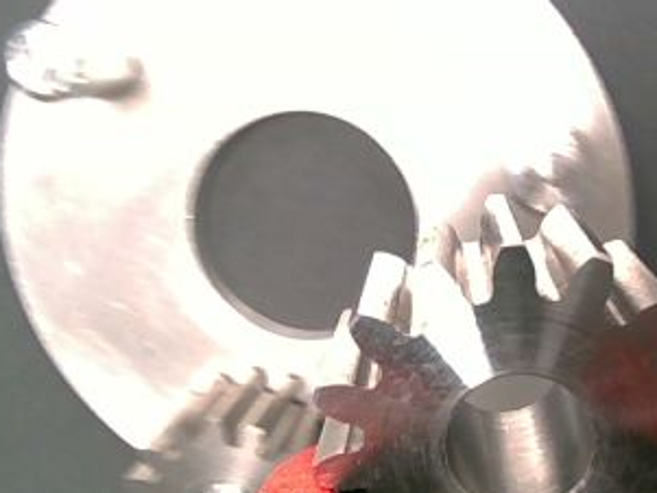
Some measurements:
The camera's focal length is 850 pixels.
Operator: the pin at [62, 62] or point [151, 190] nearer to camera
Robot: Between the pin at [62, 62] and point [151, 190], the one closer to the camera is the pin at [62, 62].
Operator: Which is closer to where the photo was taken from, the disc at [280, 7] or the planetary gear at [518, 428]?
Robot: When the disc at [280, 7] and the planetary gear at [518, 428] are compared by distance to the camera, the closer is the planetary gear.
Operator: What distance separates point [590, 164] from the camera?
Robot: Relative to the camera, point [590, 164] sits at a depth of 16.1 centimetres.
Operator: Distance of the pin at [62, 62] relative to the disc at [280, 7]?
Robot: Taking depth into account, the disc at [280, 7] and the pin at [62, 62] are 4.2 centimetres apart.
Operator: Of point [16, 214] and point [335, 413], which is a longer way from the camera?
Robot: Seen from the camera, of point [16, 214] and point [335, 413] the further one is point [16, 214].
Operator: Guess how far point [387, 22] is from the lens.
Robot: The range from the camera to point [387, 22] is 16.4 centimetres.
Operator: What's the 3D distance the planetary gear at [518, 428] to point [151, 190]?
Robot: In the real scene, the planetary gear at [518, 428] and point [151, 190] are separated by 11.5 centimetres, point to point.
